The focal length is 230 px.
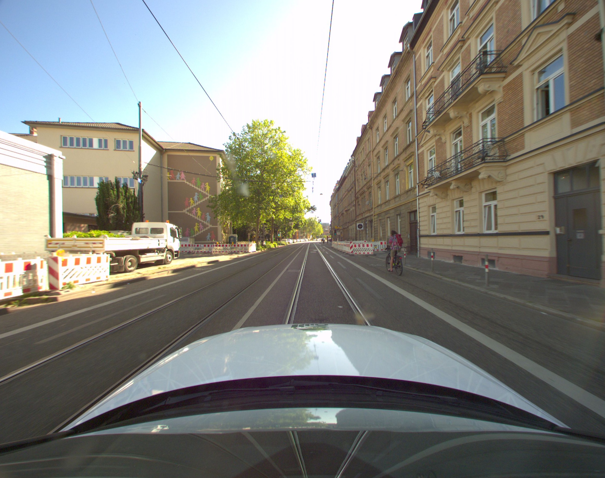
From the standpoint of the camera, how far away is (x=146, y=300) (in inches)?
227

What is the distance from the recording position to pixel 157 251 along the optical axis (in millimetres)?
13098

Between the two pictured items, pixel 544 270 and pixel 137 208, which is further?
pixel 137 208

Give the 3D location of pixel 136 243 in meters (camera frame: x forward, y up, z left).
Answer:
(11.39, -0.27, 8.58)

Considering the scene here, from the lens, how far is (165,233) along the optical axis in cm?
1420

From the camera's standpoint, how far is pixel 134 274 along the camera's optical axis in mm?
10643

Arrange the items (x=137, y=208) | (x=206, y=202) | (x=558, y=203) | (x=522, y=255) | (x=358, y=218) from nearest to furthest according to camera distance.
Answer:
(x=558, y=203)
(x=522, y=255)
(x=137, y=208)
(x=206, y=202)
(x=358, y=218)

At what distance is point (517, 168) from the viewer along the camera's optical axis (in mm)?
8276

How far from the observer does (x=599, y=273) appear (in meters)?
5.96

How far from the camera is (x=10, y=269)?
6039 millimetres

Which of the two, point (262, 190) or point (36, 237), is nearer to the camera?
point (36, 237)

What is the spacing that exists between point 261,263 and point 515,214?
482 inches

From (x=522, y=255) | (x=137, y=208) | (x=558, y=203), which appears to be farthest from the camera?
(x=137, y=208)

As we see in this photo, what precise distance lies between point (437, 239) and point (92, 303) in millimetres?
15593

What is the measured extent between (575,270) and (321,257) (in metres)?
13.0

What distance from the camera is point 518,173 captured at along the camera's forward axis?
325 inches

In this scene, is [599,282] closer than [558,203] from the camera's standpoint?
Yes

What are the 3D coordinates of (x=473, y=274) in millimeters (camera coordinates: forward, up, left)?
(8294, -1325, -6110)

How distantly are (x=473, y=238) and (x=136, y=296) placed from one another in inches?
526

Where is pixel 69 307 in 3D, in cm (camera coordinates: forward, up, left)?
(545, -166, 572)

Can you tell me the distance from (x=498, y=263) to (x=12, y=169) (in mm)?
20499

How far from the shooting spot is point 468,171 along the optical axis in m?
9.49

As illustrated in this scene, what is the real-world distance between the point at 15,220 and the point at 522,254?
2013 centimetres
